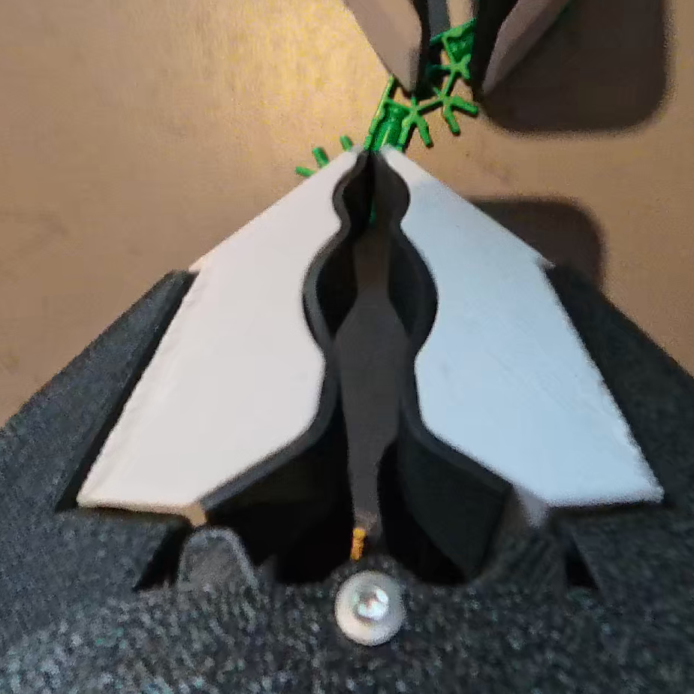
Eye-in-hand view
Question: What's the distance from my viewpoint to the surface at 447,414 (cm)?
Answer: 7.5

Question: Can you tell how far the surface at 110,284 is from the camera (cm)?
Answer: 17.0

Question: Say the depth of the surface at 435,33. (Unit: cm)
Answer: 14.1

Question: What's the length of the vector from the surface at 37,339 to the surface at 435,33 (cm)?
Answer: 13.7

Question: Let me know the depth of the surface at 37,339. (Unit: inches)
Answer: 7.0

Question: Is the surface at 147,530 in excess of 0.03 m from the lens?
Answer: yes

